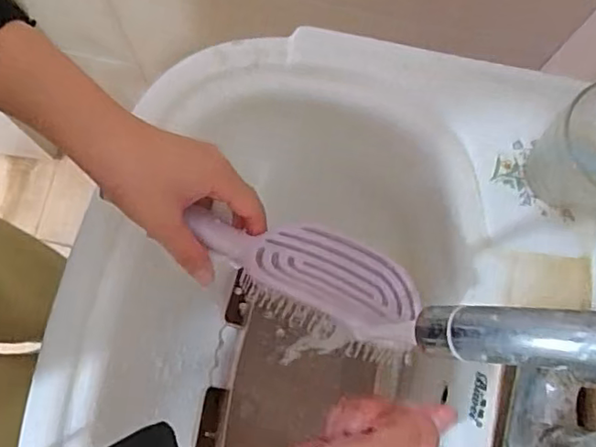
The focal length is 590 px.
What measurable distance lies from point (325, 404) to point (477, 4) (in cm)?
52.5

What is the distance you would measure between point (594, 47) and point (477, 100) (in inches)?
11.69

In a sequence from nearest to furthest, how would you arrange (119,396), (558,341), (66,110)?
(558,341) < (66,110) < (119,396)

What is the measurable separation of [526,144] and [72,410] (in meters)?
0.441

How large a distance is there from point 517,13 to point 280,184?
402 millimetres

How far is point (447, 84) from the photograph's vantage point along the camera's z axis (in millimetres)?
525

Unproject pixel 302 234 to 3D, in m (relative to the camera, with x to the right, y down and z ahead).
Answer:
(0.003, 0.008, 0.397)

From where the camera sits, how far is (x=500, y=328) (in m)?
0.231

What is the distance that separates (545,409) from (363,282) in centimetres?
18.4

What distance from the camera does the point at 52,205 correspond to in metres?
1.432

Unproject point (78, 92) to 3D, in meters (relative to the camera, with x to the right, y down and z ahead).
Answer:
(-0.122, -0.072, 0.323)

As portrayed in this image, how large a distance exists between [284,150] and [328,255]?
184 mm

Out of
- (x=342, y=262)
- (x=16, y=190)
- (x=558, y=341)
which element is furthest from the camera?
(x=16, y=190)

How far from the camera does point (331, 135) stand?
541 mm

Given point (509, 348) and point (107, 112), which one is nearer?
point (509, 348)

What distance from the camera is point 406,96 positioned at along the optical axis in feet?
1.730

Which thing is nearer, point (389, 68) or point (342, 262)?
point (342, 262)

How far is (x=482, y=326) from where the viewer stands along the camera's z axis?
236mm

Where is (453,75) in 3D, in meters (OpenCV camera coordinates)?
(0.136, -0.130, 0.527)

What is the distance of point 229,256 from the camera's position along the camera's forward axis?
1.269 ft

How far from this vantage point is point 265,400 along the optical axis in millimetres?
503

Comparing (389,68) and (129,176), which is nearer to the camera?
(129,176)

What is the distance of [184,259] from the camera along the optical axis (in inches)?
14.54
